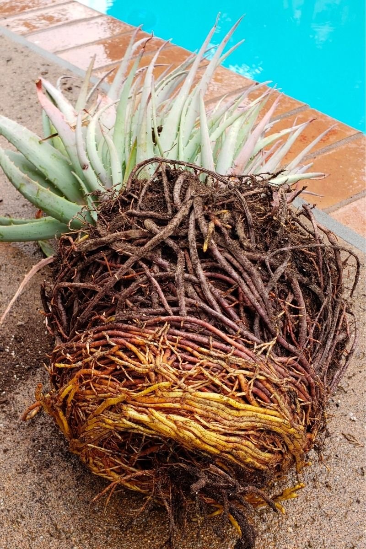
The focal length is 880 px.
* **camera range to the aloe leaf at column 182, row 99 (inches):** 43.2
* **the tangled root at column 198, row 337 physical width (inches):** 11.9
